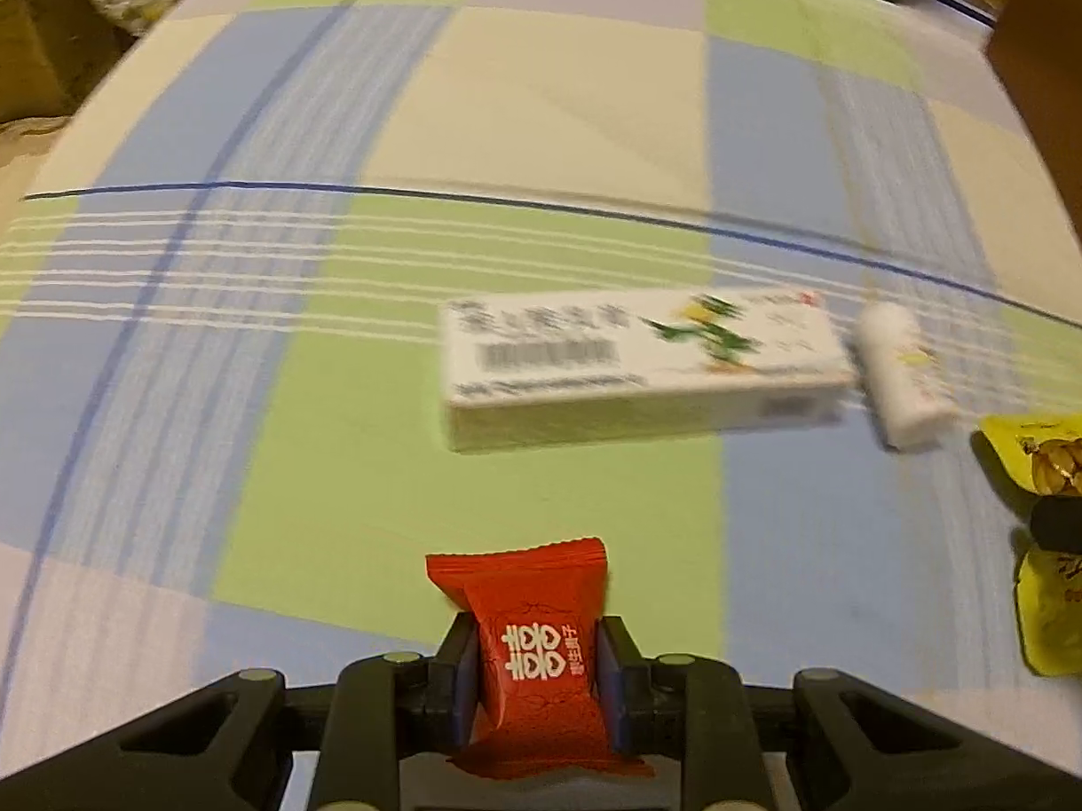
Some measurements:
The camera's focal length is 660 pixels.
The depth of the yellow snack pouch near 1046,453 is 0.194 meters.
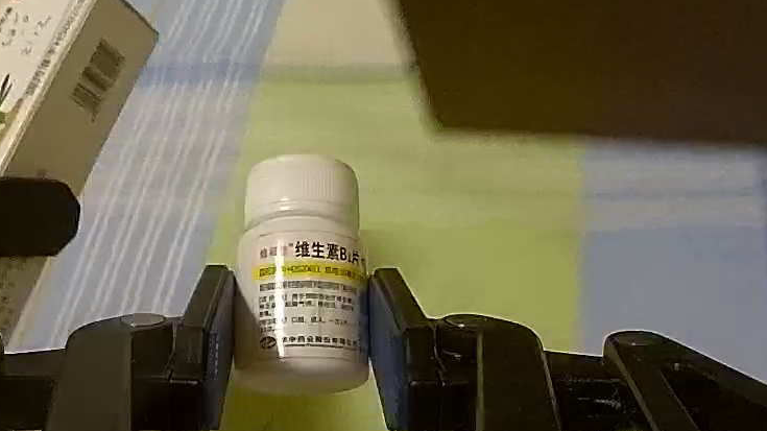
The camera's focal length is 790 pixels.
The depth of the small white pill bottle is 0.128 meters.
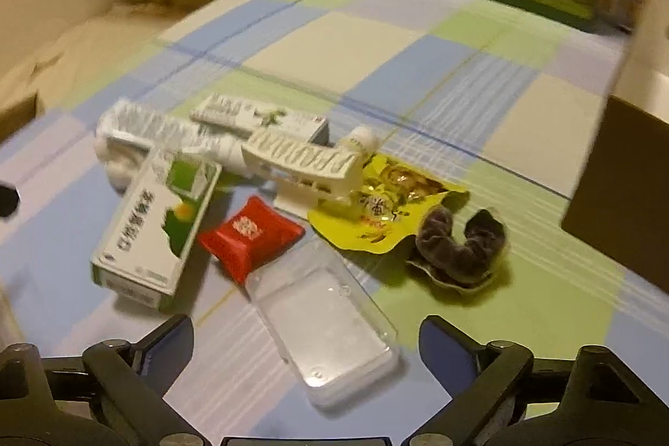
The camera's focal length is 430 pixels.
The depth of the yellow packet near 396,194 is 0.287 meters.
